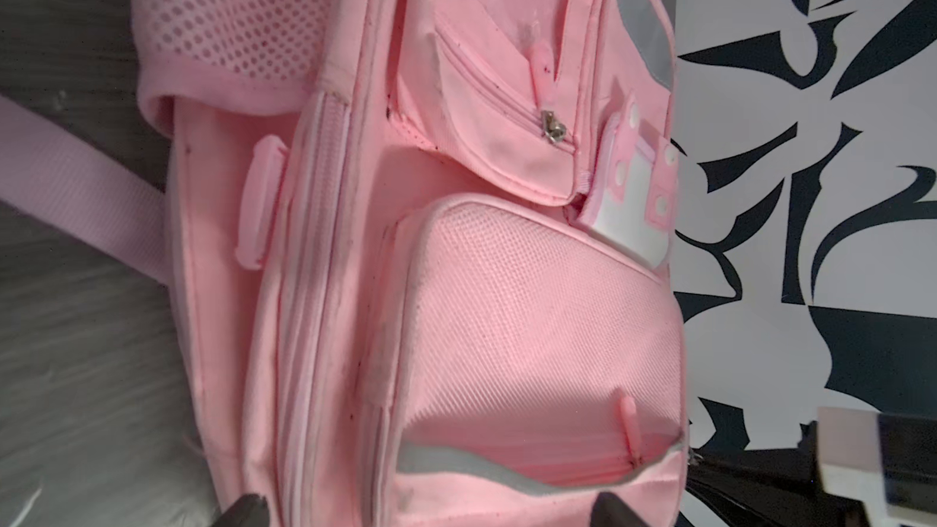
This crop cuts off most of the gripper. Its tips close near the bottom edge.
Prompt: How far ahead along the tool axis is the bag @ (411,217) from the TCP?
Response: 7.9 cm.

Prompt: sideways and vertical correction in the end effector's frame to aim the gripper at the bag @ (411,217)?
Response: 0.2 cm to the left, 4.6 cm up.

